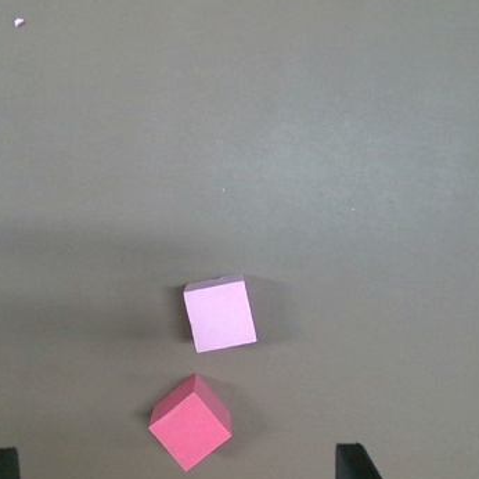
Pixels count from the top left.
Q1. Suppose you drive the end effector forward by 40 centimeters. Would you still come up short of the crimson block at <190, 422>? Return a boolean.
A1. False

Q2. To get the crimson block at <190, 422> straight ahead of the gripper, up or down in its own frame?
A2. Down.

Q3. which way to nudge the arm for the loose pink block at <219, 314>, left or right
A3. Right.

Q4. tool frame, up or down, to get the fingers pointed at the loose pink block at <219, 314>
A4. Down.

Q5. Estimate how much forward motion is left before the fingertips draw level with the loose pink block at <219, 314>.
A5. About 34.8 centimeters.

